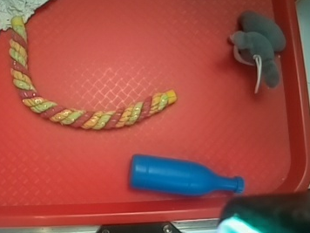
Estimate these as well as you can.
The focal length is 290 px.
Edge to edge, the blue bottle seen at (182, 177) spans 3.2 centimeters.
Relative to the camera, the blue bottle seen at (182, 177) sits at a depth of 27.0 centimeters.
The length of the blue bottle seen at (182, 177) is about 11.3 centimeters.
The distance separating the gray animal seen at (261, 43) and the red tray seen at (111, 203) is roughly 22.4 centimeters.
